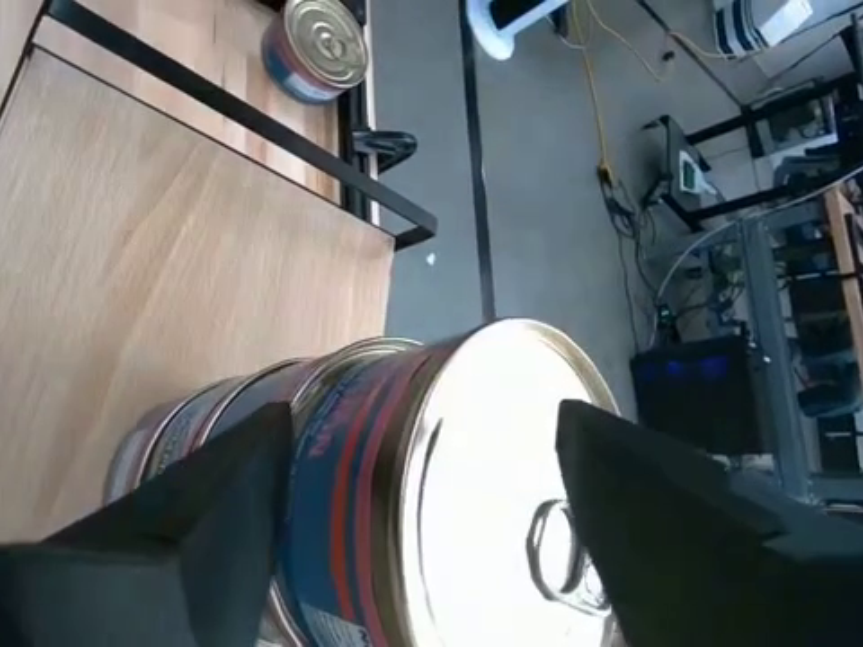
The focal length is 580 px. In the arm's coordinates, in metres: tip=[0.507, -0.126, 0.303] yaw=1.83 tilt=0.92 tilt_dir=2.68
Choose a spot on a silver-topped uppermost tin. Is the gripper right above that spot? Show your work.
Silver-topped uppermost tin: pixel (502, 450)
Going straight down, the gripper lands at: (435, 423)
Offset right in the picture ~ 0.012 m
Offset up in the picture ~ -0.004 m
Picture right, in the arm's axes = (cos(yaw), sin(yaw)) = (cos(1.83), sin(1.83)) = (-0.256, 0.967)
Picture up, in the arm's axes = (-sin(yaw), cos(yaw)) = (-0.967, -0.256)
Move = offset right * picture right + offset up * picture up = 0.012 * (-0.256, 0.967) + (-0.004) * (-0.967, -0.256) = (0.001, 0.013) m
Goal = tip + move = (0.507, -0.126) + (0.001, 0.013) = (0.508, -0.113) m
Distance to move = sqrt(0.001**2 + 0.013**2) = 0.013 m
Lined up (within 0.02 m)? 0.013 < 0.02, so yes
